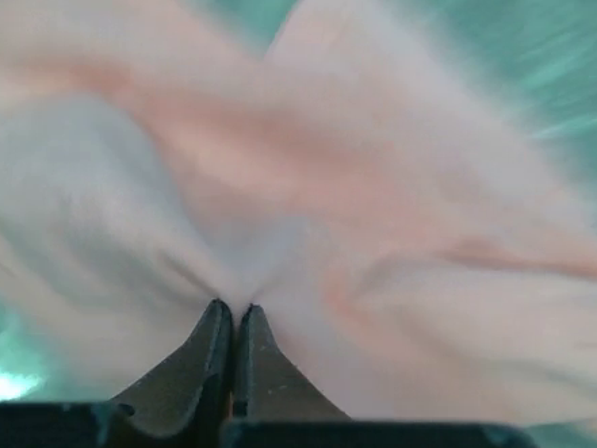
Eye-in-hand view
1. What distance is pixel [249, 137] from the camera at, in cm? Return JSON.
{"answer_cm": 21.3}
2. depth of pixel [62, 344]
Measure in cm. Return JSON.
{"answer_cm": 20.6}
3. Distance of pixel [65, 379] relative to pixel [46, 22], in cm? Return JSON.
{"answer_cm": 14.3}
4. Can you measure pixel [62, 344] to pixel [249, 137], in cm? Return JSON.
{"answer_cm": 11.3}
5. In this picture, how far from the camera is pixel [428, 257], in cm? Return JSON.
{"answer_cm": 21.9}
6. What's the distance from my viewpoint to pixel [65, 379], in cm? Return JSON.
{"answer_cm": 20.7}
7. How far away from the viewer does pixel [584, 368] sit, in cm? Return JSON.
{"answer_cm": 21.9}
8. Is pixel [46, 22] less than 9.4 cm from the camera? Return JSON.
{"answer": false}
